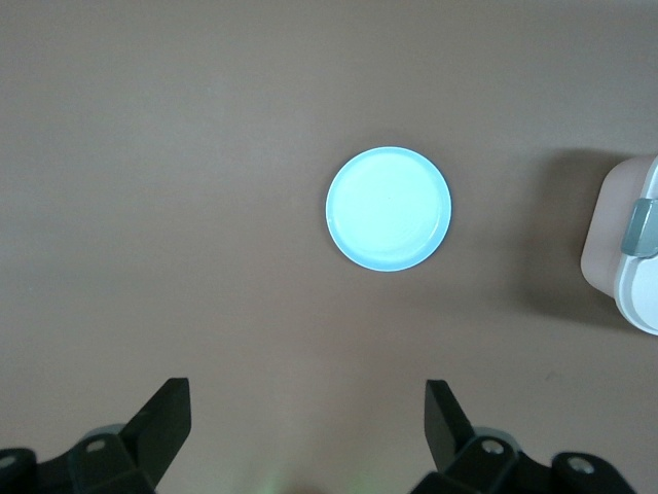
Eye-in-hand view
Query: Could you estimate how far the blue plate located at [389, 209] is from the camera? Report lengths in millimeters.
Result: 607 millimeters.
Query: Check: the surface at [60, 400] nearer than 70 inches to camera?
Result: Yes.
